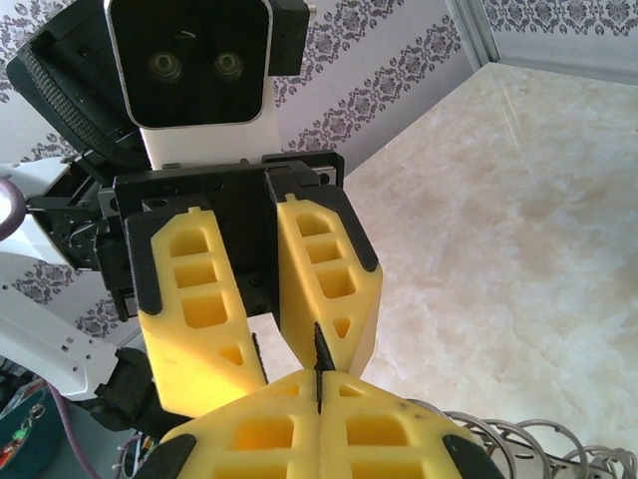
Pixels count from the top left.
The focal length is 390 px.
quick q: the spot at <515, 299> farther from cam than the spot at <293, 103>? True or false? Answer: False
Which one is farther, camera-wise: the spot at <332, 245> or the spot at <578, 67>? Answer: The spot at <578, 67>
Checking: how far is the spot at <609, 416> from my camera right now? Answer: 28.5 cm
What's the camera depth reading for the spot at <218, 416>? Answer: 7.0 cm
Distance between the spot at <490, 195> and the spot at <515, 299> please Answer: 16.4 cm
